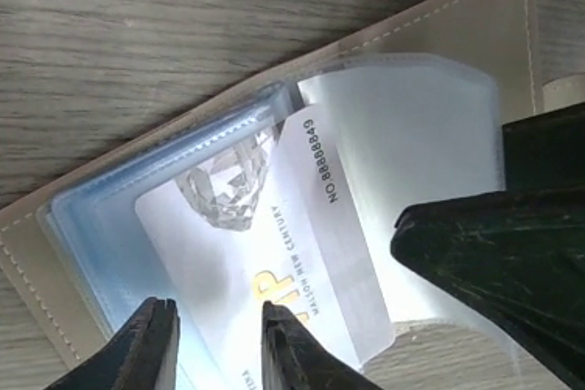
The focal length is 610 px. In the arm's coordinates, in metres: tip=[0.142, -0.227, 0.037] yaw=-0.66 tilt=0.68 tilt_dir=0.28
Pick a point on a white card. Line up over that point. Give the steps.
White card: pixel (259, 241)
Where the gripper would land: (195, 298)
Offset right in the picture ~ 0.017 m
Offset up in the picture ~ 0.013 m
Picture right, in the arm's axes = (cos(yaw), sin(yaw)) = (cos(-0.66), sin(-0.66)) = (0.790, -0.613)
Picture up, in the arm's axes = (-sin(yaw), cos(yaw)) = (0.613, 0.790)
Move = offset right * picture right + offset up * picture up = 0.017 * (0.790, -0.613) + 0.013 * (0.613, 0.790) = (0.021, 0.000) m
Target = tip + move = (0.142, -0.227) + (0.021, 0.000) = (0.163, -0.227) m
Length of the move = sqrt(0.021**2 + 0.000**2) = 0.021 m
Lined up already (within 0.02 m)? 0.021 >= 0.02, so no
